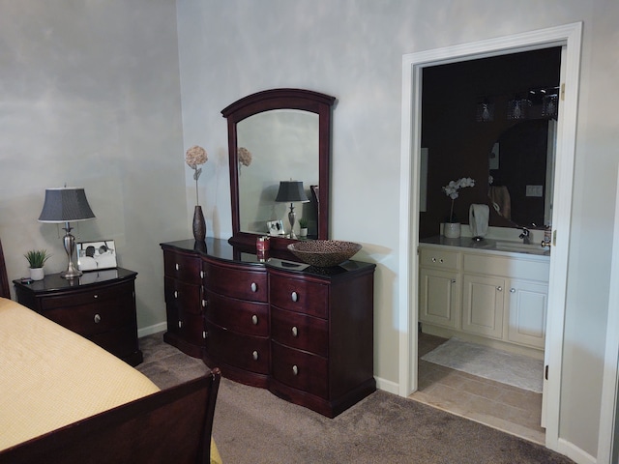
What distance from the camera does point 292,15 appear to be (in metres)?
3.25

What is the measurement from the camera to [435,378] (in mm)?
3248

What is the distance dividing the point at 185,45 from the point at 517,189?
3199 millimetres

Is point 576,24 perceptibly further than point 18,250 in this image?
No

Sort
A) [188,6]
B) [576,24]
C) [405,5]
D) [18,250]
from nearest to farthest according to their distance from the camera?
[576,24], [405,5], [18,250], [188,6]

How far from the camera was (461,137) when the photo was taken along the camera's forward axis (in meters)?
4.27

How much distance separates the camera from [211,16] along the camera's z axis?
382 centimetres

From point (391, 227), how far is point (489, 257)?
1192mm

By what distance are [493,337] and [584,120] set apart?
82.9 inches

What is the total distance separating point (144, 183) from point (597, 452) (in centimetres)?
365

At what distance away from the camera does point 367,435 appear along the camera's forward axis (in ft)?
8.31

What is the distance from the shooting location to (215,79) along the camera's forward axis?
3889mm

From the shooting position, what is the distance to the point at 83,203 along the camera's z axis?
3281mm

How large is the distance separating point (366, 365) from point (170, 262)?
1824 millimetres

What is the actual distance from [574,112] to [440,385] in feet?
6.28

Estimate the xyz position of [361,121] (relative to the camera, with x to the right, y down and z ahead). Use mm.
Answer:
(334, -714, 2967)

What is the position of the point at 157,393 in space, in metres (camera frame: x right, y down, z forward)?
(-0.40, 0.42, 1.20)

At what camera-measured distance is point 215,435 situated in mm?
2553

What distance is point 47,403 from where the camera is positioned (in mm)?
1555

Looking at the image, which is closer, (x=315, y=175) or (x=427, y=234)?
(x=315, y=175)

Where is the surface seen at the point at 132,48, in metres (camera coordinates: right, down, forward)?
(-1.47, -1.53, 3.84)

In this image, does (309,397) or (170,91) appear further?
(170,91)

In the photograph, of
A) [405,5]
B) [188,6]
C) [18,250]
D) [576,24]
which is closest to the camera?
[576,24]
